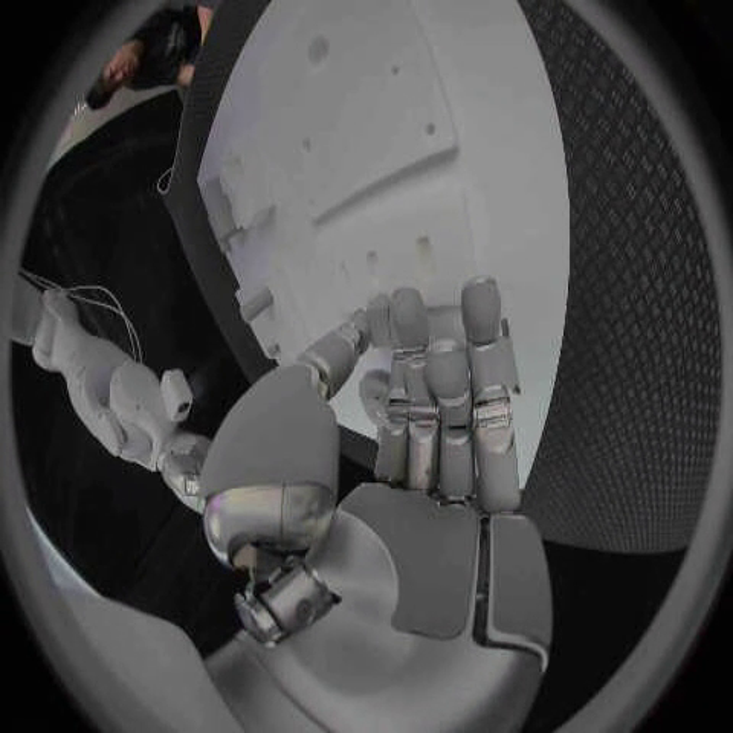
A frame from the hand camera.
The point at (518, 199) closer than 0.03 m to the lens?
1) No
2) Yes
1) No
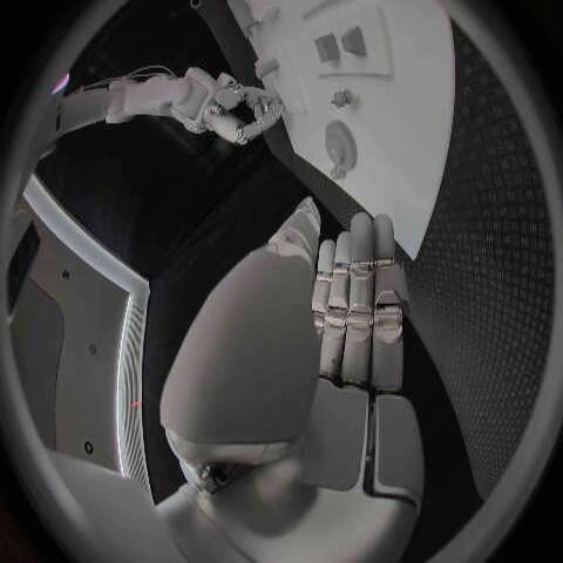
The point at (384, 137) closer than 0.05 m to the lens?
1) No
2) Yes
1) No
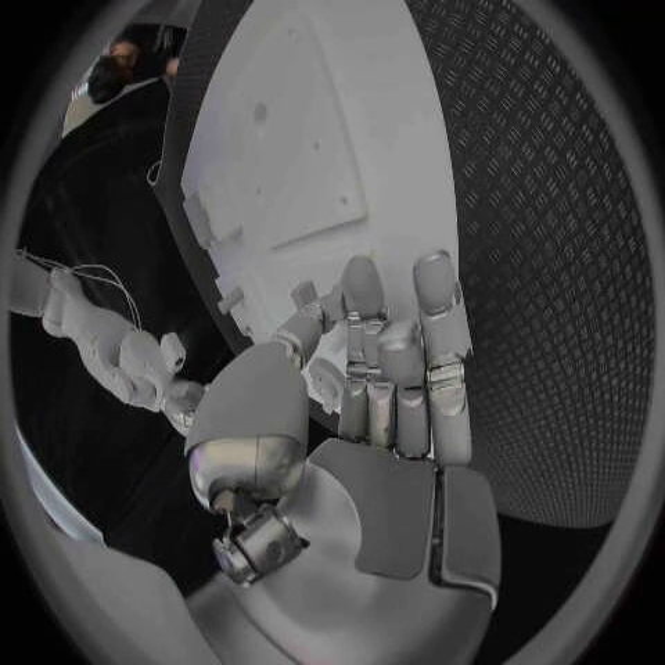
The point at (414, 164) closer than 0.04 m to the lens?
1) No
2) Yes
1) No
